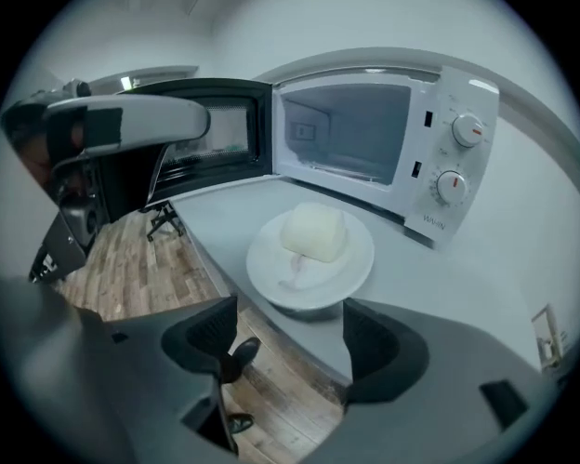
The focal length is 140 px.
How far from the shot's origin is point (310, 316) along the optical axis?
0.344ft

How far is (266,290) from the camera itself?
100mm

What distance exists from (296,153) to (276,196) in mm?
206

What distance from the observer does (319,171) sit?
29.3cm

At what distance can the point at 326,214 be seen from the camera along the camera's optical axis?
127 millimetres

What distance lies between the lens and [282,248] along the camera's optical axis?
0.455 ft

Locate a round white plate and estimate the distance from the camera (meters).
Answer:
[270, 274], 0.115 meters

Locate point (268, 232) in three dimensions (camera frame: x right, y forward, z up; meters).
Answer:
(-0.024, 0.150, 0.000)

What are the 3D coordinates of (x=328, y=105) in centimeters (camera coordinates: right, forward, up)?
(12.5, 35.8, 41.1)

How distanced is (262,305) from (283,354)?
0.756m

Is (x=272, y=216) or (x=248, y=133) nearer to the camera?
(x=272, y=216)

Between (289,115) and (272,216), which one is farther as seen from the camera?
(289,115)

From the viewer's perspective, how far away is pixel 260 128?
0.292m

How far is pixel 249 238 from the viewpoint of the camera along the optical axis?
0.180 meters

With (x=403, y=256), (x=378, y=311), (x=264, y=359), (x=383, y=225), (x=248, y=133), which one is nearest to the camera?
(x=378, y=311)

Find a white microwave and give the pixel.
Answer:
(456, 164)

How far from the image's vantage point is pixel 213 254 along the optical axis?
0.154 meters

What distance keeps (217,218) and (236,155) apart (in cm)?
18.3

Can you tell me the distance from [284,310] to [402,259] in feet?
0.529
